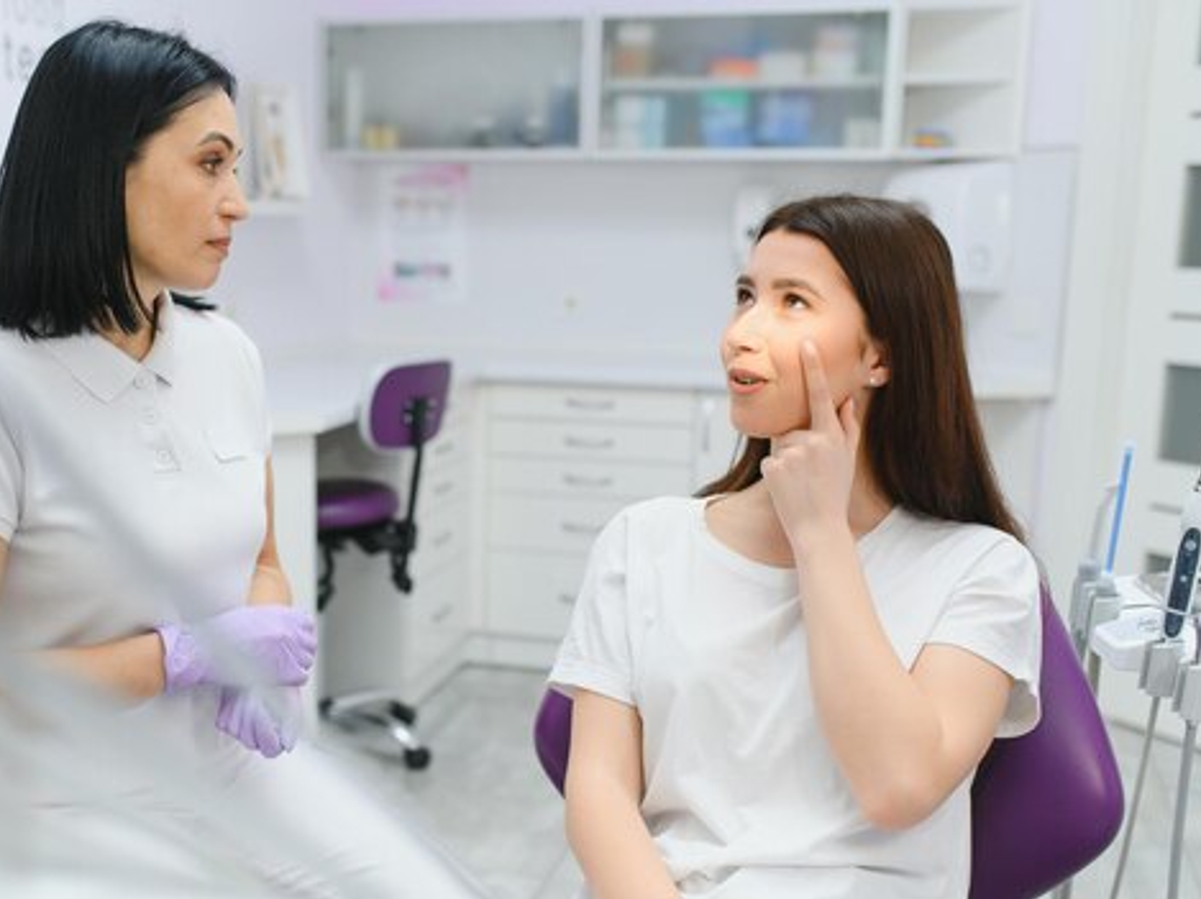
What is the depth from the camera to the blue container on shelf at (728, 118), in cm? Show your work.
Opposite edges: (725, 88), (725, 147)
Actual size across the line of sight ≈ 16.5 cm
Size in the image = 147 - 88 = 59 px
Focal length ≈ 1520 px
Depth = focal length · actual size / size in the image = 1520 · 16.5 / 59 = 425.1 cm
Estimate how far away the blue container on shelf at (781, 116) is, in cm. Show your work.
Opposite edges: (757, 119), (813, 119)
Actual size across the line of sight ≈ 15.7 cm
Size in the image = 813 - 757 = 56 px
Depth = focal length · actual size / size in the image = 1520 · 15.7 / 56 = 426.1 cm
